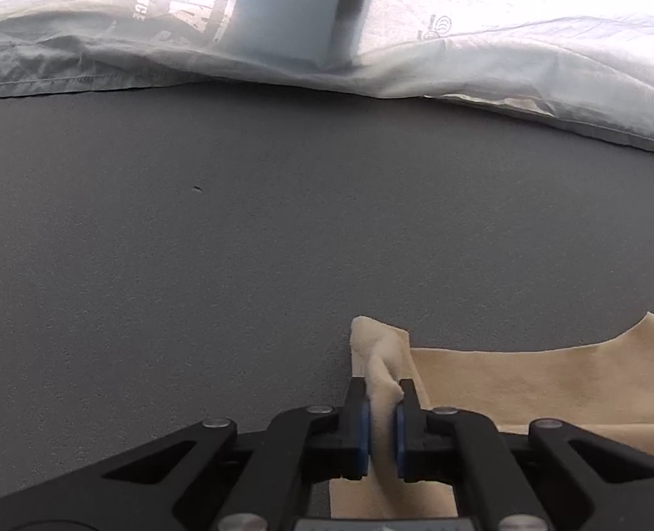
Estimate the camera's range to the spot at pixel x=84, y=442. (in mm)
178 mm
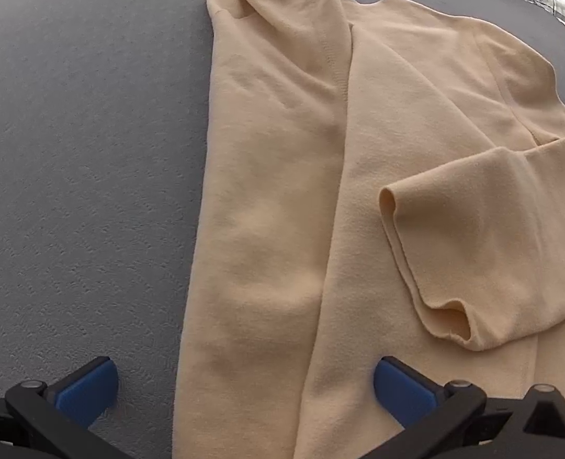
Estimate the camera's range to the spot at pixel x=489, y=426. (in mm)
81 mm
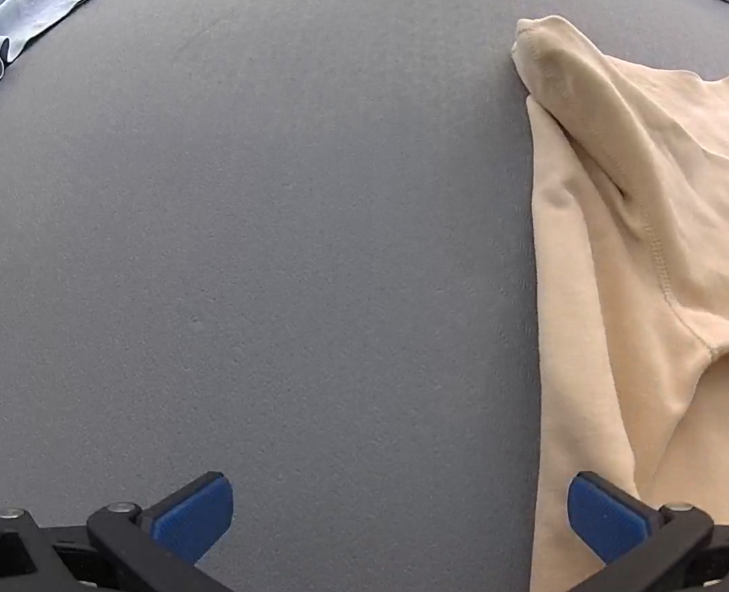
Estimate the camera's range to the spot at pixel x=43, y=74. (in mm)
276 mm
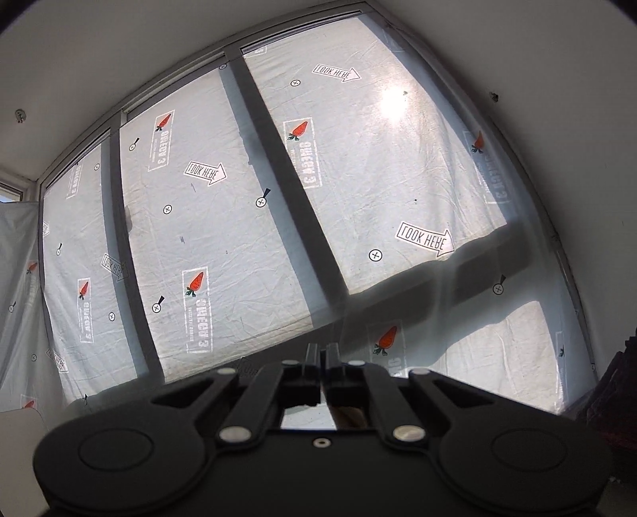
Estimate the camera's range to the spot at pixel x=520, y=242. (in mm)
615 mm
